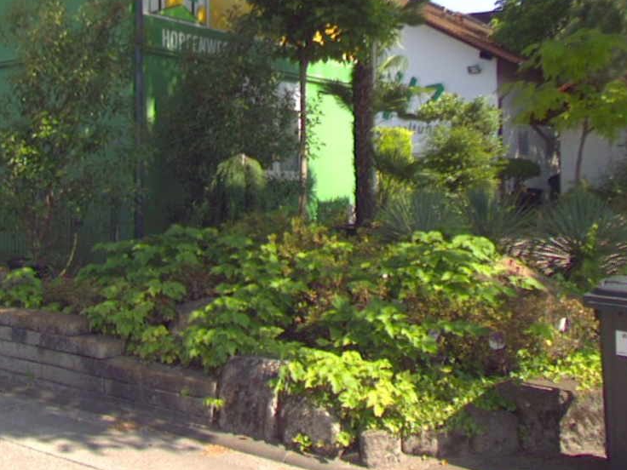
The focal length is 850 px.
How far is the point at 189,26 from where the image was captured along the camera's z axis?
1006 centimetres

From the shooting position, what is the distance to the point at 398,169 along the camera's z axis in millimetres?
11085

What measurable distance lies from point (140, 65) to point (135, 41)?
22 centimetres

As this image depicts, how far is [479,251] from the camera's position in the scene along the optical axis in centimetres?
616

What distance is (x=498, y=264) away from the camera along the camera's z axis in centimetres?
617

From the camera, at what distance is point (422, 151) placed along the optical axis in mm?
13870

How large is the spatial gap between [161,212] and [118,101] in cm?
200

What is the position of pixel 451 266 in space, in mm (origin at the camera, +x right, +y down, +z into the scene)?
(877, 189, 6033)

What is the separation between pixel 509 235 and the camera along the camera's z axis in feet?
25.1

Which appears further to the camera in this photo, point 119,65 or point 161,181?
point 161,181

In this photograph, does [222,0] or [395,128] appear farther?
[395,128]

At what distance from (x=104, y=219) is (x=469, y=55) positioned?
2264 cm

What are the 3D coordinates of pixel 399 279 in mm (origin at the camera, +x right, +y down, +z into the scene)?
(561, 290, 6142)

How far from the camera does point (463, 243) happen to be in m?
6.40

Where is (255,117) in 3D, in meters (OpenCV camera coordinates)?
(-0.62, -1.22, 9.12)

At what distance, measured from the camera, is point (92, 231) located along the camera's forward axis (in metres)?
7.88

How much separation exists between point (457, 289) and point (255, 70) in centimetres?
448

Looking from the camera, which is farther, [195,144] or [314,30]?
[314,30]

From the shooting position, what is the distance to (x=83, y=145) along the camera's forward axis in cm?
731

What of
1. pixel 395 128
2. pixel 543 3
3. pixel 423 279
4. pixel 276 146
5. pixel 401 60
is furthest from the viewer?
pixel 543 3

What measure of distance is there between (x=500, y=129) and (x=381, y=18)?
5.71 m

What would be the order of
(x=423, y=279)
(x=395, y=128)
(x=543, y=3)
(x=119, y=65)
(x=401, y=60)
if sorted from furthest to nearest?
(x=543, y=3)
(x=401, y=60)
(x=395, y=128)
(x=119, y=65)
(x=423, y=279)

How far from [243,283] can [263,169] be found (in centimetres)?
229
